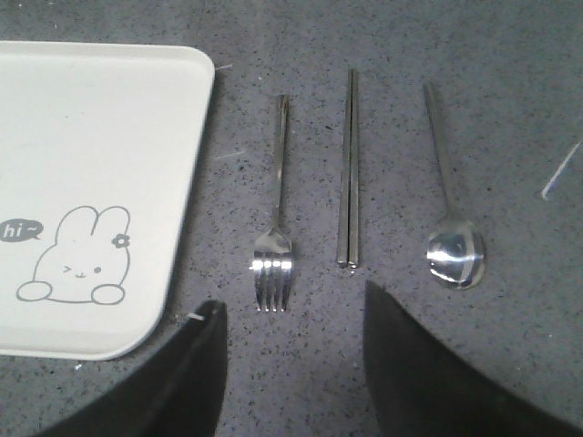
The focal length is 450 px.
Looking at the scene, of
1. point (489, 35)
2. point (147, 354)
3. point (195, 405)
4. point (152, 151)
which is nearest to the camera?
point (195, 405)

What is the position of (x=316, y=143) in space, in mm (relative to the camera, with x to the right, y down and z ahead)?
(21, -50, 344)

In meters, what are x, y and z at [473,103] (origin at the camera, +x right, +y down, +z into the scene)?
(0.149, -0.084, 0.364)

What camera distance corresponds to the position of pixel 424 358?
0.082 metres

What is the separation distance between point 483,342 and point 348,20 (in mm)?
308

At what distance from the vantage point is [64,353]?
9.91 inches

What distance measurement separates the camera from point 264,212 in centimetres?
31.1

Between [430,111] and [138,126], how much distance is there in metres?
0.231

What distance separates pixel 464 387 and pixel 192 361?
47 mm

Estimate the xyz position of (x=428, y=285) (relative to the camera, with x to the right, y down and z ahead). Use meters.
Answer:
(0.087, 0.048, 0.280)

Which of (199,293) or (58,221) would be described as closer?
(199,293)

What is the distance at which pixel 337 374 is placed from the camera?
252 millimetres

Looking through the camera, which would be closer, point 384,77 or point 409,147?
point 409,147

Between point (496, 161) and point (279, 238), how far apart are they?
0.171 m

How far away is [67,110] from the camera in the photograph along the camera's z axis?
36.4cm

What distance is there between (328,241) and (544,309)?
0.442 ft

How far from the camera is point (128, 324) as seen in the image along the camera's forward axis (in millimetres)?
268

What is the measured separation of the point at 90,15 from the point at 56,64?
7.3 centimetres

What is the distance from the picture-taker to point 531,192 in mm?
316

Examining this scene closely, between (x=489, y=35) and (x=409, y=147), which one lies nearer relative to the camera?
(x=409, y=147)

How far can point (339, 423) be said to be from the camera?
0.785 ft

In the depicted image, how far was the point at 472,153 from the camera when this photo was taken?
0.336 metres

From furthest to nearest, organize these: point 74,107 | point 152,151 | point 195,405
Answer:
point 74,107, point 152,151, point 195,405
